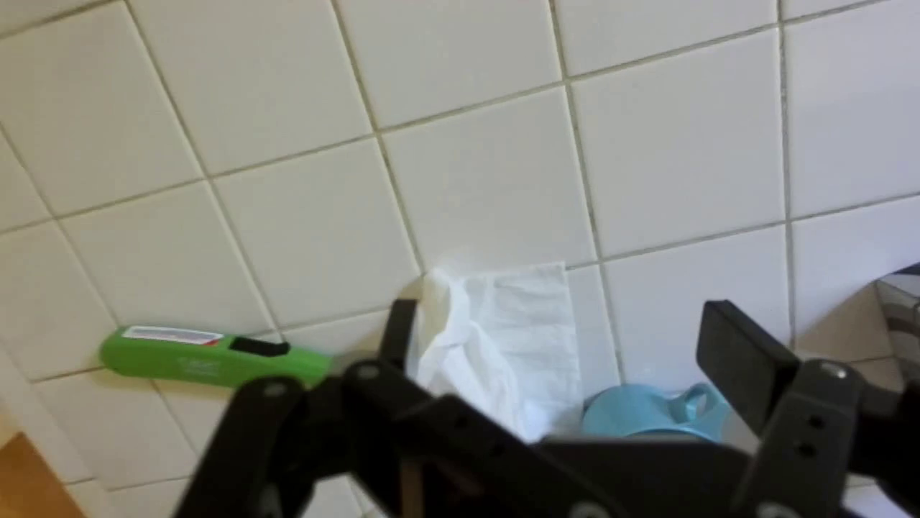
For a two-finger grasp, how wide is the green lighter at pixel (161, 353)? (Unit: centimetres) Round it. My estimate is 3cm.
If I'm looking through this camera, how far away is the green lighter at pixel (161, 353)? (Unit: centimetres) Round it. Depth: 36cm.
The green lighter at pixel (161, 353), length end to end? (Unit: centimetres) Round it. Around 16cm, longest side.
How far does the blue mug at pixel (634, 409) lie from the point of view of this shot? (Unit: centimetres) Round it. The depth is 32cm.
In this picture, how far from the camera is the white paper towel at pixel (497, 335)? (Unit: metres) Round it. About 0.35m from the camera.
